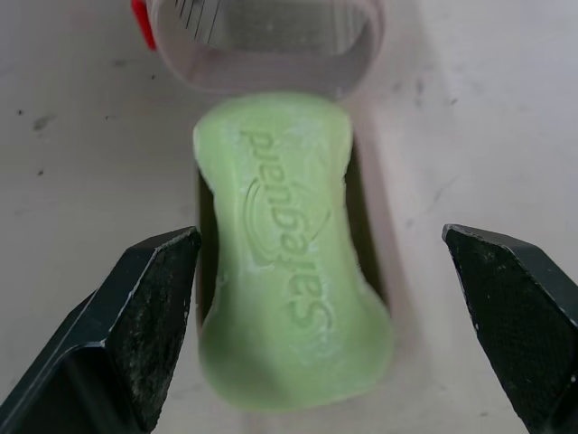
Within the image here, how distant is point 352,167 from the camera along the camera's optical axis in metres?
0.128

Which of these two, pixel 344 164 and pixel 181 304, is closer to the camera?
pixel 181 304

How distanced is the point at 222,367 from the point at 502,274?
6.7 centimetres

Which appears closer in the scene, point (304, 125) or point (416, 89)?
point (304, 125)

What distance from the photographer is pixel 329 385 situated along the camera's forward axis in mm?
82

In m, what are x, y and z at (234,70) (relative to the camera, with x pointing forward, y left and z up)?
(0.141, 0.022, 0.059)

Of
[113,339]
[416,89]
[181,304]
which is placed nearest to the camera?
[113,339]

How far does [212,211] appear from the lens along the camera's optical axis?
0.393 ft

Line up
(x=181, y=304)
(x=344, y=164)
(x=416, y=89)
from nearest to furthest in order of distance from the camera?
1. (x=181, y=304)
2. (x=344, y=164)
3. (x=416, y=89)

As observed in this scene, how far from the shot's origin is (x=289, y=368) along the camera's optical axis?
0.268 ft

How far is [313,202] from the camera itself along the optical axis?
0.097 metres

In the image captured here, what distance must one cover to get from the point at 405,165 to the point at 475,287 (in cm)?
5.8

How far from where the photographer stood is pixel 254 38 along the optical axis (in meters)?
0.148

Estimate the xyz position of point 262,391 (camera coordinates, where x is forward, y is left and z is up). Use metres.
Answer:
(0.081, 0.006, -0.041)

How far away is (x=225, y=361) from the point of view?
84mm

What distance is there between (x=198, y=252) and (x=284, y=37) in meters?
0.102

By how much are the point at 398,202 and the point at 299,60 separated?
0.072 m

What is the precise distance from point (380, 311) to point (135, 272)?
0.207ft

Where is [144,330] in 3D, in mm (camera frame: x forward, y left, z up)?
(65, 27, -21)

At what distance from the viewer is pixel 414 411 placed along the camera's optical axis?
0.095 meters

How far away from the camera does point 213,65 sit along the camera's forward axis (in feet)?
0.464

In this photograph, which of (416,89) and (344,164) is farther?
(416,89)

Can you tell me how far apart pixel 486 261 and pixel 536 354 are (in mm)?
22
